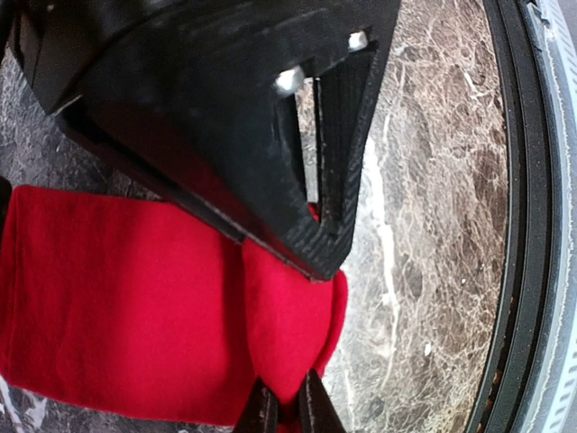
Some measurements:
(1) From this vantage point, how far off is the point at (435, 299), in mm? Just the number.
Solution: 116
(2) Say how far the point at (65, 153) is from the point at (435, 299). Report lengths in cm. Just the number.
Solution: 15.9
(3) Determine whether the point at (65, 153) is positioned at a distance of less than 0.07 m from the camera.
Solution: No
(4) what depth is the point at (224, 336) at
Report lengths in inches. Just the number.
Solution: 3.7
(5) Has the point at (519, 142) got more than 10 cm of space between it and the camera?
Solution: Yes
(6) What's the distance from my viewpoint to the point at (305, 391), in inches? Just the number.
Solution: 2.9
